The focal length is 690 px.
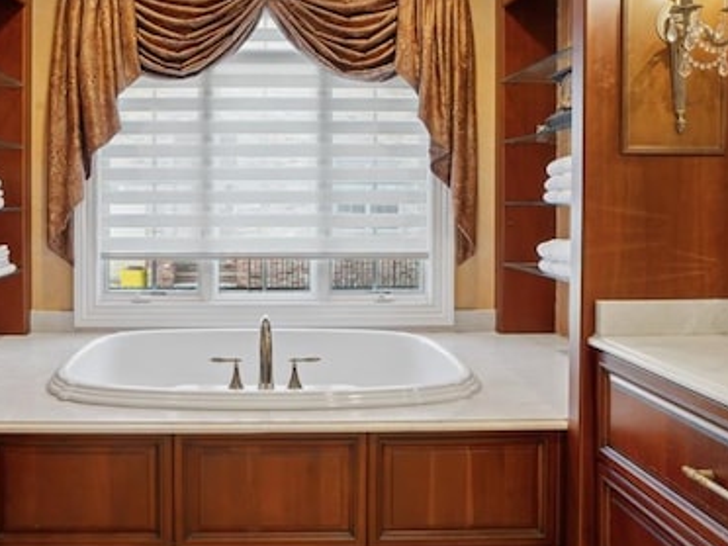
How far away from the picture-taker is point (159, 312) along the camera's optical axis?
3.38 meters

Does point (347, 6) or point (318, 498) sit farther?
point (347, 6)

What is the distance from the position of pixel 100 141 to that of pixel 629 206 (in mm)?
2251

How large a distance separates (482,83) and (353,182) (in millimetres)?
797

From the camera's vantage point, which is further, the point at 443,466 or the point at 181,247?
the point at 181,247

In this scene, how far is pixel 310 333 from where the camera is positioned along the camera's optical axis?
130 inches

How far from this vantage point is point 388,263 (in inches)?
142

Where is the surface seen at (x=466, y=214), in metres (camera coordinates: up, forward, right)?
(0.29, 3.41, 0.48)

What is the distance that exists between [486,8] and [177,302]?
2105 mm

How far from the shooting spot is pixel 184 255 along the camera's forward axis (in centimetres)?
333

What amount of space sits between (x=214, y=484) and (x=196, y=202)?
161cm

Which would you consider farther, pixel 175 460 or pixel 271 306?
pixel 271 306

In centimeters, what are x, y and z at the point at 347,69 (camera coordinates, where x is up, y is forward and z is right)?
(96, 323, -8)

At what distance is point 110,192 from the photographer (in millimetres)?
3276

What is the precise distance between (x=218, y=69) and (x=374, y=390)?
6.05ft

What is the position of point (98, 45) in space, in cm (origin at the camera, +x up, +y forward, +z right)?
(106, 306, -124)

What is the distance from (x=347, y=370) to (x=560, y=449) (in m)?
1.21

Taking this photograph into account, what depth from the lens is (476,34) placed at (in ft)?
11.3

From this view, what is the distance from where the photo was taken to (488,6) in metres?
3.44

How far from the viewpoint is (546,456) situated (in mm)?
2286

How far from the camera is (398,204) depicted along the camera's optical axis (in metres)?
3.49
